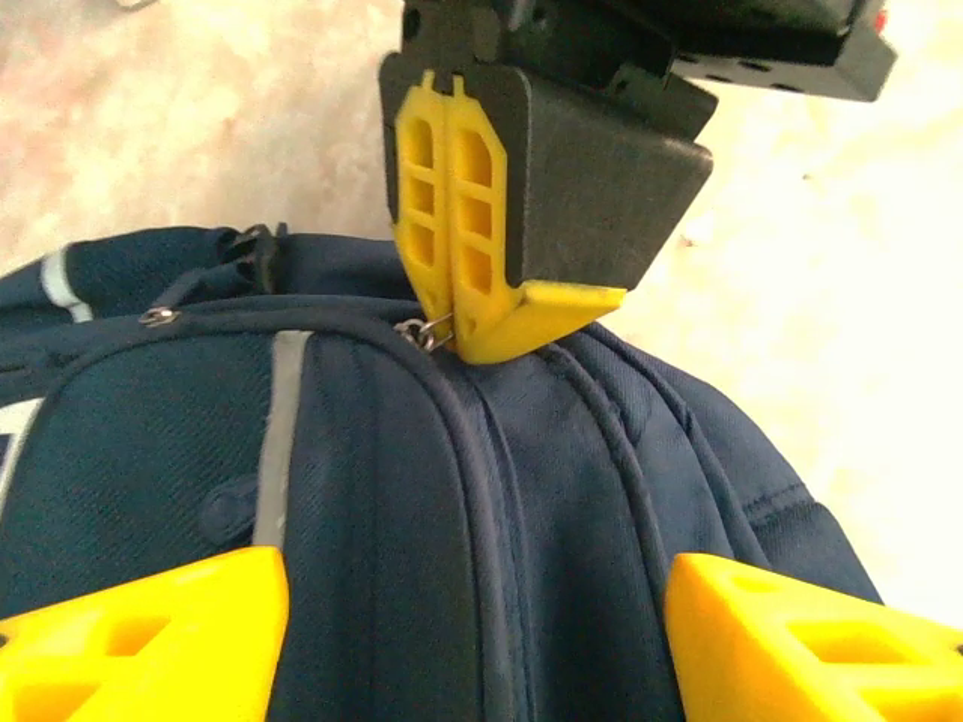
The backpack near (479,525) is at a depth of 11.7 cm.
